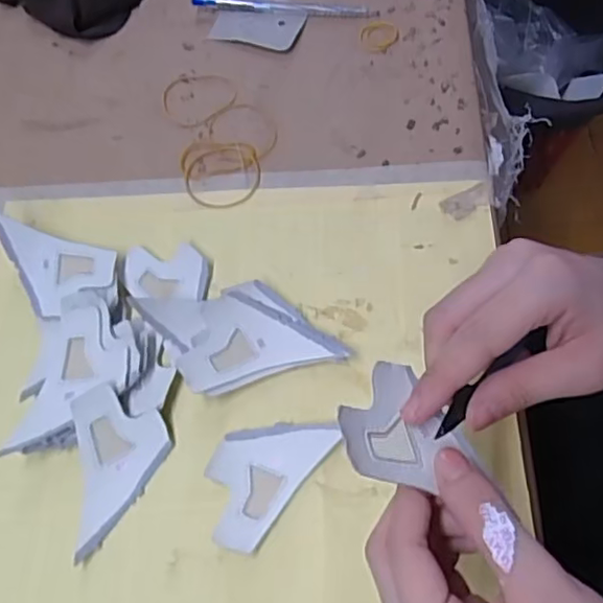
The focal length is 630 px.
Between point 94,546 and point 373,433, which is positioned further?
point 94,546

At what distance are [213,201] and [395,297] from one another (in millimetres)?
133

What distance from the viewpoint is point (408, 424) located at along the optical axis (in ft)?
0.865

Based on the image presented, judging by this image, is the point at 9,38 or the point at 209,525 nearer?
the point at 209,525

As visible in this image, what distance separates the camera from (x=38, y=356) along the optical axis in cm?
39.0

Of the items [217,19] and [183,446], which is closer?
[183,446]

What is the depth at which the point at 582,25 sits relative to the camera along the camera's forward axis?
97.2 centimetres

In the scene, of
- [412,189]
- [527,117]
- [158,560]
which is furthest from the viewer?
[527,117]

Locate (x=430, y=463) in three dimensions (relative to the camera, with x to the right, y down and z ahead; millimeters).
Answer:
(52, 61, 260)

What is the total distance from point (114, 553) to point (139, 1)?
1.217 feet

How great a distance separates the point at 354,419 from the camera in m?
0.250

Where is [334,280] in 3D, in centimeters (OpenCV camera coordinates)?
(2.2, -1.5, 39.0)

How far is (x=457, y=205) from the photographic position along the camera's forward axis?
1.281 feet

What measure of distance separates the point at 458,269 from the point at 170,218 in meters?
0.185

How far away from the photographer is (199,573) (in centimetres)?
35.4

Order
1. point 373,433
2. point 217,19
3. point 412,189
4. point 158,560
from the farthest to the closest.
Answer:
1. point 217,19
2. point 412,189
3. point 158,560
4. point 373,433

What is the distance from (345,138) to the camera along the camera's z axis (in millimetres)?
417

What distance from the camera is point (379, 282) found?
1.264 ft

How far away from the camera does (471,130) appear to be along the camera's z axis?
40.6cm

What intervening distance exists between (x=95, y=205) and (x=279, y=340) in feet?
0.513

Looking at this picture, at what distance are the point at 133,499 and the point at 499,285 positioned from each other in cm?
22.4

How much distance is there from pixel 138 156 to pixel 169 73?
0.071 m

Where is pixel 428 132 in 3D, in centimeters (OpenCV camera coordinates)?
(8.7, -11.6, 41.1)
